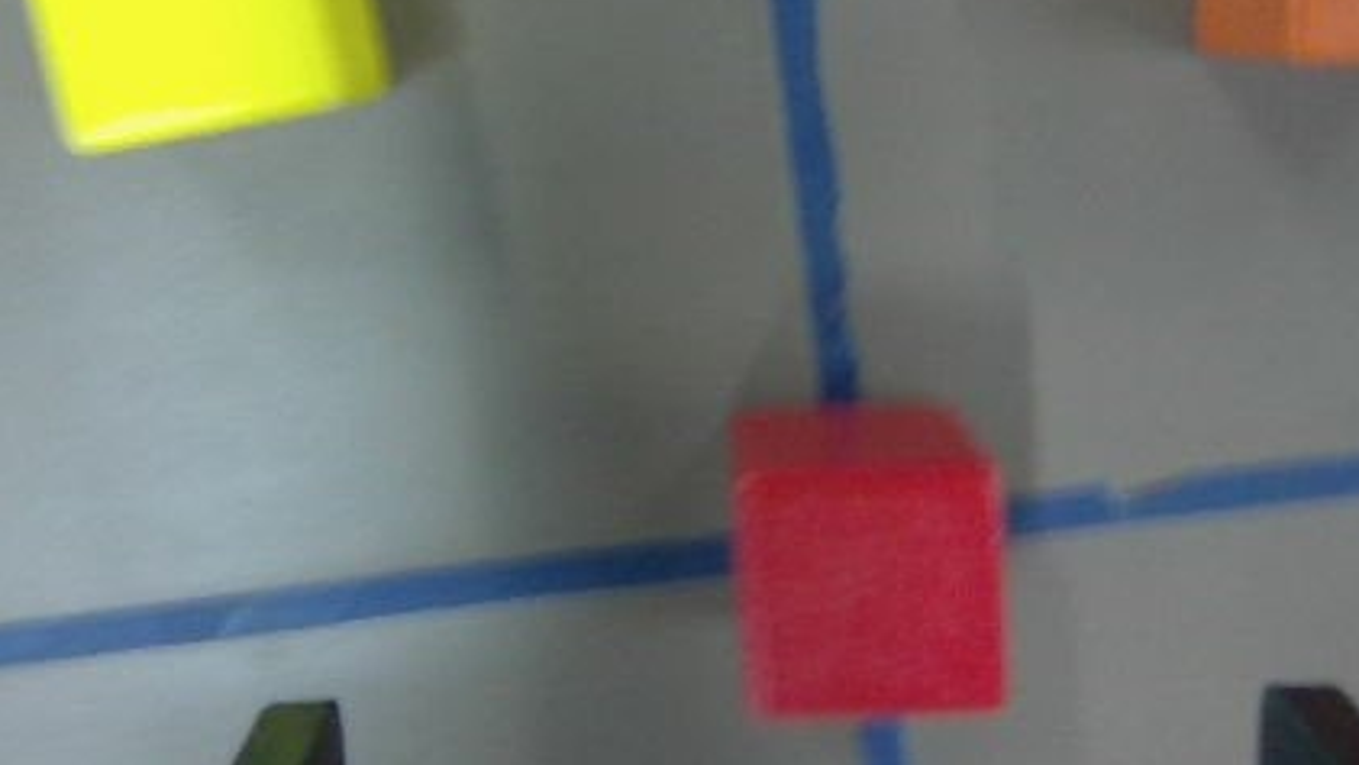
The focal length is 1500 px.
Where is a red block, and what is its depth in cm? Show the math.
Location: (869, 505)
Opposite edges: (736, 566), (1001, 556)
Size in pixels = sqrt((1001 - 736)^2 + (566 - 556)^2) = 265 px
Actual size ≈ 5.2 cm
Depth = focal length * actual size / size in pixels = 1500 * 5.2 / 265 = 29.4 cm
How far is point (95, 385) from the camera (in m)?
0.342
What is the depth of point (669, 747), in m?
0.354
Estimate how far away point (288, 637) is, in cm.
35.1
